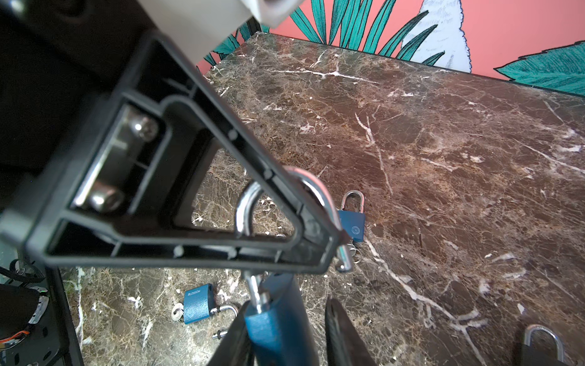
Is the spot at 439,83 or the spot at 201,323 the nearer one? The spot at 201,323.
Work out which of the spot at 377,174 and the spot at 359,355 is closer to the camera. The spot at 359,355.
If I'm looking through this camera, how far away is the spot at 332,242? 67 mm.
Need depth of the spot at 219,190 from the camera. 371 mm.
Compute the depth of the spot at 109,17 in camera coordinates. 50 mm.
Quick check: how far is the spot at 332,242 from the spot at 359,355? 31 mm.
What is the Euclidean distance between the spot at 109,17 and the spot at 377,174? 323 mm.
